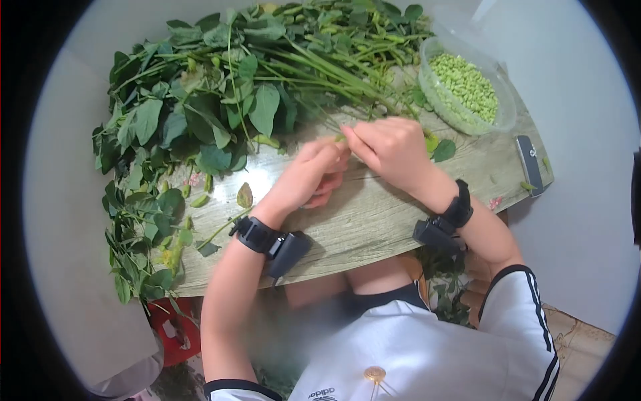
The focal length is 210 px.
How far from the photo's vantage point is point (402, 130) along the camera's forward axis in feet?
0.673

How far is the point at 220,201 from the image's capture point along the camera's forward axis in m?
0.299

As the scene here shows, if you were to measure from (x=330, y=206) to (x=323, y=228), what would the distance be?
3.4 centimetres

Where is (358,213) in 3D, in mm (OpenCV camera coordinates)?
(35, 20, 298)

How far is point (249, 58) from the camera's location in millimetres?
236

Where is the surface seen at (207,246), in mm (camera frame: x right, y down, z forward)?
(-211, 78, 285)

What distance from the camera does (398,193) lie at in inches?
11.92

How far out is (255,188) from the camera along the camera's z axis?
306 mm

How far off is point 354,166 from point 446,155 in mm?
168

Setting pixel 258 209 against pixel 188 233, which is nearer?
pixel 258 209

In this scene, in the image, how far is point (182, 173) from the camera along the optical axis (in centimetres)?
30.6

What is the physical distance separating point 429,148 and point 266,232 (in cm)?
28.7

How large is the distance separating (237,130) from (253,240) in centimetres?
19.6

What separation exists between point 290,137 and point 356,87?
5.14 inches

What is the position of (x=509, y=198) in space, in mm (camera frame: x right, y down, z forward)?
(355, -3, 304)

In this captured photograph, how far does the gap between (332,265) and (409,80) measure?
361 millimetres

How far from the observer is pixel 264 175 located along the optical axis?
0.309m

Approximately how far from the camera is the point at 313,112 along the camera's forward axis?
0.983 feet

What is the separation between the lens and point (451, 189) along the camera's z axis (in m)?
0.234
